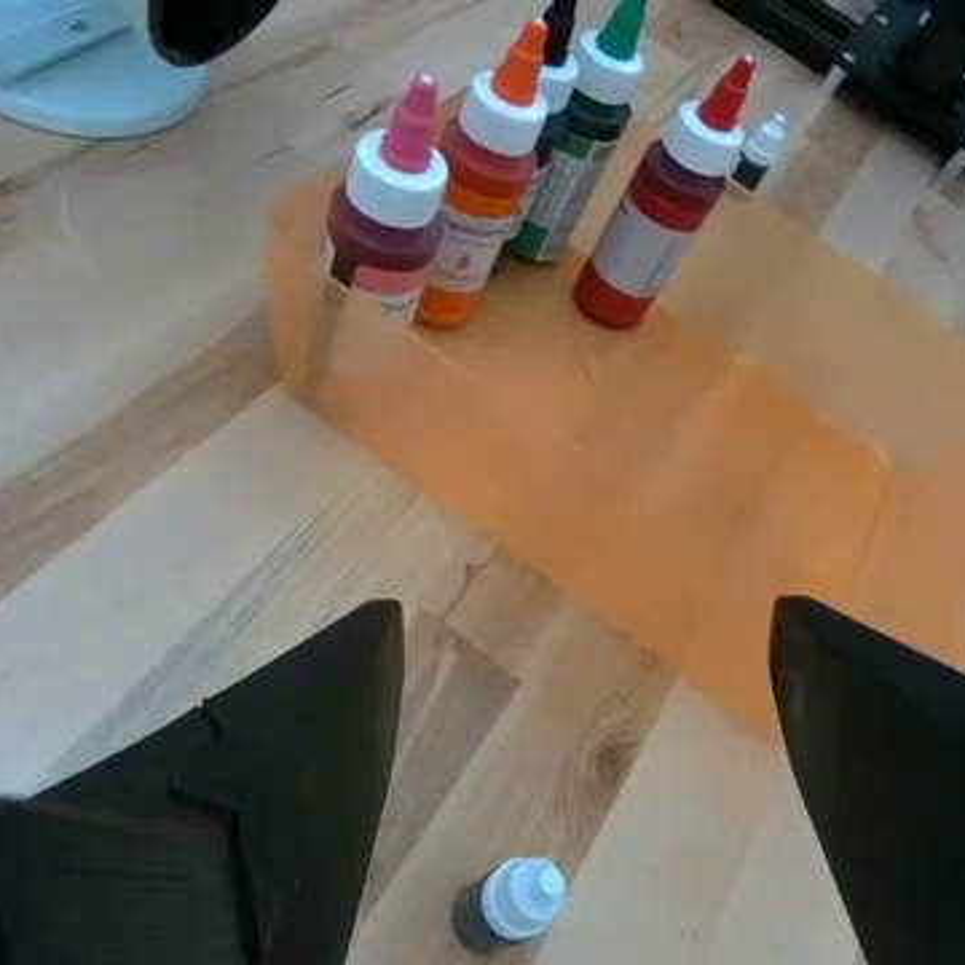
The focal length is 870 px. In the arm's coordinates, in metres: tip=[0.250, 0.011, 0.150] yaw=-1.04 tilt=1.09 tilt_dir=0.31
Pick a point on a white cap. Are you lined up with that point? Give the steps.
White cap: pixel (524, 893)
Spot straight below the gripper: (326, 926)
Gap right in the image ≈ 0.037 m
Gap up in the image ≈ 0.002 m
Image right, in the arm's axes = (cos(yaw), sin(yaw)) = (cos(-1.04), sin(-1.04)) = (0.506, -0.862)
Image up, in the arm's axes = (-sin(yaw), cos(yaw)) = (0.862, 0.506)
Move = gap right * image right + gap up * image up = 0.037 * (0.506, -0.862) + 0.002 * (0.862, 0.506) = (0.020, -0.031) m
New position = tip + move = (0.250, 0.011) + (0.020, -0.031) = (0.270, -0.020) m
Length of the move = sqrt(0.020^2 + (-0.031)^2) = 0.037 m
Lined up (within 0.02 m)? 0.037 >= 0.02, so no
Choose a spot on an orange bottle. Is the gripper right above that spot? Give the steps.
Orange bottle: pixel (489, 143)
Spot straight below the gripper: (326, 926)
Gap right in the image ≈ 0.000 m
Gap up in the image ≈ 0.213 m
Image right, in the arm's axes = (cos(yaw), sin(yaw)) = (cos(-1.04), sin(-1.04)) = (0.506, -0.862)
Image up, in the arm's axes = (-sin(yaw), cos(yaw)) = (0.862, 0.506)
Move = gap right * image right + gap up * image up = 0.000 * (0.506, -0.862) + 0.213 * (0.862, 0.506) = (0.184, 0.108) m
New position = tip + move = (0.250, 0.011) + (0.184, 0.108) = (0.434, 0.119) m
Length of the move = sqrt(0.184^2 + 0.108^2) = 0.213 m
Lined up (within 0.02 m)? 0.213 >= 0.02, so no
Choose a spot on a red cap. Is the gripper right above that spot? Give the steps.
Red cap: pixel (719, 108)
Spot straight below the gripper: (326, 926)
Gap right in the image ≈ 0.078 m
Gap up in the image ≈ 0.249 m
Image right, in the arm's axes = (cos(yaw), sin(yaw)) = (cos(-1.04), sin(-1.04)) = (0.506, -0.862)
Image up, in the arm's axes = (-sin(yaw), cos(yaw)) = (0.862, 0.506)
Move = gap right * image right + gap up * image up = 0.078 * (0.506, -0.862) + 0.249 * (0.862, 0.506) = (0.254, 0.059) m
New position = tip + move = (0.250, 0.011) + (0.254, 0.059) = (0.504, 0.070) m
Length of the move = sqrt(0.254^2 + 0.059^2) = 0.261 m
Lined up (within 0.02 m)? 0.261 >= 0.02, so no
